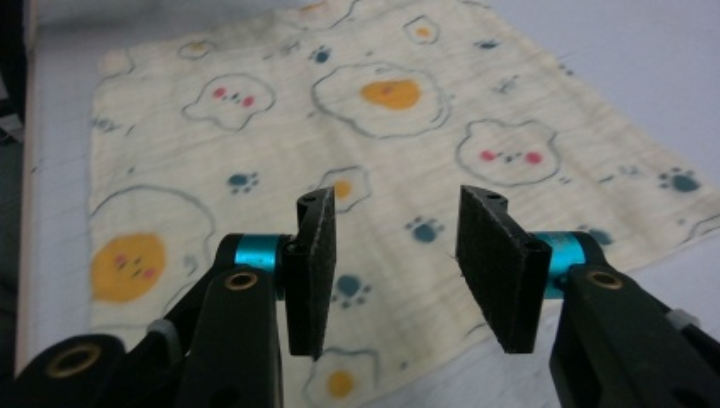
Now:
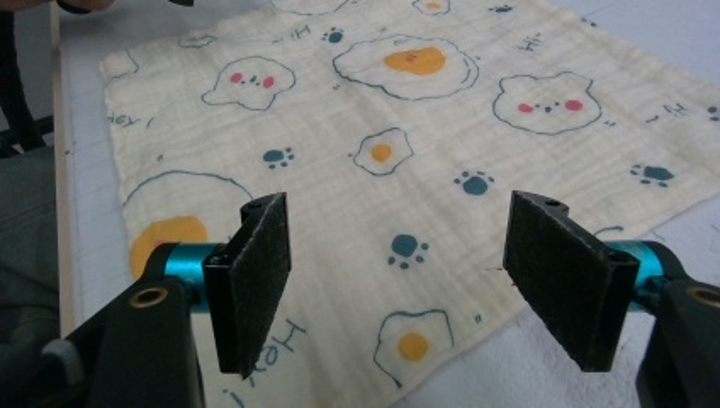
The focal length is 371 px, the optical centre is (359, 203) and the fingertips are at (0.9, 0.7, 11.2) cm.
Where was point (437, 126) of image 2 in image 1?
[399, 167]
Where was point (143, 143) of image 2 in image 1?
[119, 152]
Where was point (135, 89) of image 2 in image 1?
[123, 93]
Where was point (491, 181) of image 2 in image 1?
[441, 229]
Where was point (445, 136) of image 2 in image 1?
[405, 179]
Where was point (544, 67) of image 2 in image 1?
[513, 113]
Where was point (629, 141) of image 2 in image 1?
[579, 201]
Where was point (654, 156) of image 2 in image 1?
[600, 219]
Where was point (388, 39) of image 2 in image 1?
[370, 66]
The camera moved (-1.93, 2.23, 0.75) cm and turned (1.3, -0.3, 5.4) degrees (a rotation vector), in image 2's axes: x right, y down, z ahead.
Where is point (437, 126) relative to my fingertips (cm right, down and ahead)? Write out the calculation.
In image 1: (399, 167)
Lens distortion: small
With the camera's turn undone = (399, 167) rotated by (-1.3, 0.3, -5.4) degrees = (398, 172)
Disparity in y = 172 − 126 = 46 px
Pixels from centre = 172 − 203 = -31 px
Depth = (focal length × move down − pixels from centre × move ahead) ÷ disparity = (371 × 2.23 − (-31) × 0.75) ÷ 46 = (827.33 − (-23.25)) ÷ 46 = 850.58 ÷ 46 = 18.5 cm
Right of the camera = (x − centre x) × depth ÷ focal length = (437 − 359) × 18.5 ÷ 371 = 3.9 cm
Down from the camera = (y − centre y) × depth ÷ focal length = (126 − 203) × 18.5 ÷ 371 = -3.8 cm
Offset = (right, down, depth) − fingertips = (3.9, -3.8, 18.5) − (0.9, 0.7, 11.2) = (3.0, -4.5, 7.3) cm
Between the fingers? no
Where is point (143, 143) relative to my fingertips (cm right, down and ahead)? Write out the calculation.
In image 1: (119, 152)
Lens distortion: small
With the camera's turn undone = (119, 152) rotated by (-1.3, 0.3, -5.4) degrees = (119, 183)
Disparity in y = 183 − 143 = 40 px
Pixels from centre = 183 − 203 = -20 px
Depth = (focal length × move down − pixels from centre × move ahead) ÷ disparity = (371 × 2.23 − (-20) × 0.75) ÷ 40 = (827.33 − (-15)) ÷ 40 = 842.33 ÷ 40 = 21.1 cm
Right of the camera = (x − centre x) × depth ÷ focal length = (143 − 359) × 21.1 ÷ 371 = -12.3 cm
Down from the camera = (y − centre y) × depth ÷ focal length = (143 − 203) × 21.1 ÷ 371 = -3.4 cm
Offset = (right, down, depth) − fingertips = (-12.3, -3.4, 21.1) − (0.9, 0.7, 11.2) = (-13.2, -4.1, 9.9) cm
Between the fingers? no
